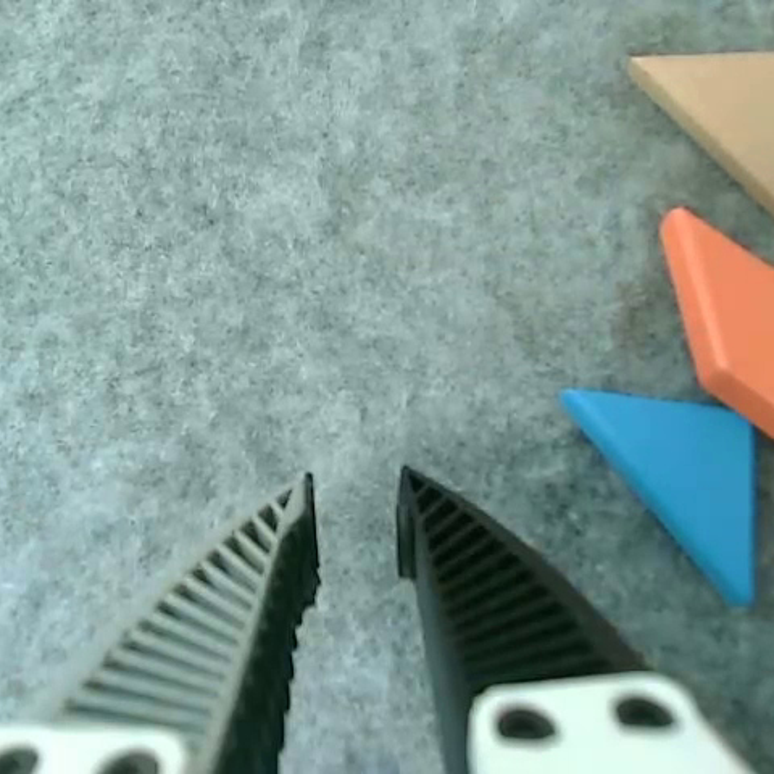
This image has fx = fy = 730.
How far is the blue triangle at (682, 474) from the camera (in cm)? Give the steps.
True size ≈ 2.2 cm
Endpoints: (648, 504), (746, 421)
Apparent size = √((746 - 648)² + (504 - 421)²) = 128 px
Depth = focal length × true size / apparent size = 730 × 2.2 / 128 = 12.5 cm
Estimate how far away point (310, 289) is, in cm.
14.8
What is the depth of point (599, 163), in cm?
14.5
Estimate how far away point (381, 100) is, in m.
0.153
